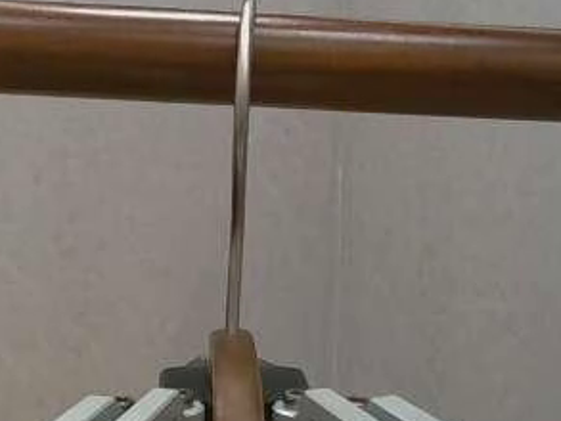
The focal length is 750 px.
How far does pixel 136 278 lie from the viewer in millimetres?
1908

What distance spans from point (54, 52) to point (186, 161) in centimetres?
179.7

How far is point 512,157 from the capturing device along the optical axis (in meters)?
1.580

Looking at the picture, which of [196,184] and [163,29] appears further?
[196,184]

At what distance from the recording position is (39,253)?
1.791 metres

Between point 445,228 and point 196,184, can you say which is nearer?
point 445,228

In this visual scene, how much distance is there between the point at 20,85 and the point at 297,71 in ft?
0.228

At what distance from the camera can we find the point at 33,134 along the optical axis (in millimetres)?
1776

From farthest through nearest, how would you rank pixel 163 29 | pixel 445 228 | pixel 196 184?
pixel 196 184, pixel 445 228, pixel 163 29

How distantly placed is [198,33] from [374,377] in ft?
6.071

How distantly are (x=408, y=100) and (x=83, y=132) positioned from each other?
5.657 feet

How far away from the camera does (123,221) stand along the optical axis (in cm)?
188.8

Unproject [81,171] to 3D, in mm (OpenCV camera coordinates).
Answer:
(-499, -99, 1833)

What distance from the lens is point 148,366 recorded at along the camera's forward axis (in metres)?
1.935

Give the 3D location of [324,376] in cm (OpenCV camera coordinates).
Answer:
(11.8, 46.2, 211.8)

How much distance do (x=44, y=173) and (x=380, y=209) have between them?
2.803 feet

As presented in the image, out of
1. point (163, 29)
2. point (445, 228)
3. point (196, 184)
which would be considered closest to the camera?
point (163, 29)

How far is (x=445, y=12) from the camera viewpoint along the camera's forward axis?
5.783 ft

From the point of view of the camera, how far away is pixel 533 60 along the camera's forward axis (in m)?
0.194

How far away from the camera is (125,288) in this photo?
1.895 metres

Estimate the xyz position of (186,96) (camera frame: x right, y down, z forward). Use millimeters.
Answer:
(-24, -29, 193)

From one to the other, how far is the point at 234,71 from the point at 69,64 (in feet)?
0.133
